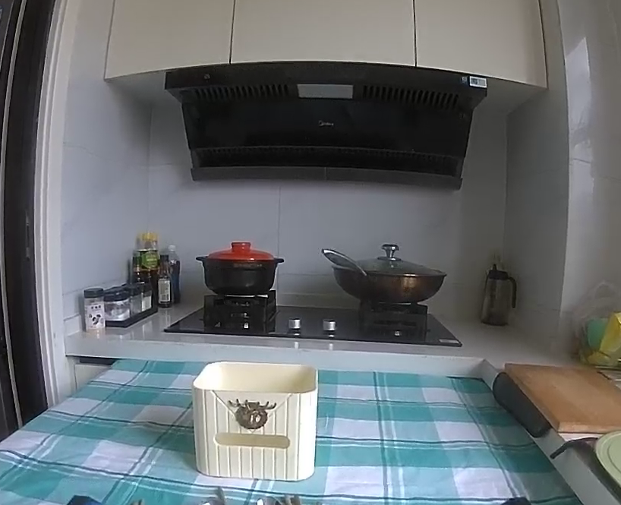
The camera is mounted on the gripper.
Prompt: I need to know: is the point at x=6, y=399 over 400 millimeters from the camera? (Y/N)
Response: Y

Prompt: What distance is there between the point at x=369, y=382 and the point at x=326, y=37? A rough figure will do. Reply in plain English.
Response: Around 918 millimeters.

Prompt: How far off is the point at x=502, y=48 from whoever took this picture? A rough figure will do. Reply in plain English.
Response: Somewhere near 1175 millimeters.

Prompt: Is the point at x=326, y=37 more distant from the camera than 2300 millimeters? (Y/N)
Response: N

Prompt: Determine the additional camera distance of the point at x=228, y=208 over the point at x=217, y=67. A rough figure will do. Reply in plain English.
Response: Roughly 397 millimeters.

Prompt: Quick one: depth of the point at x=369, y=382? A rough figure will do. Reply in plain English.
Response: Depth: 975 millimeters.

Prompt: In this image, is the point at x=591, y=370 over 1500 millimeters away from the camera? (Y/N)
Response: N

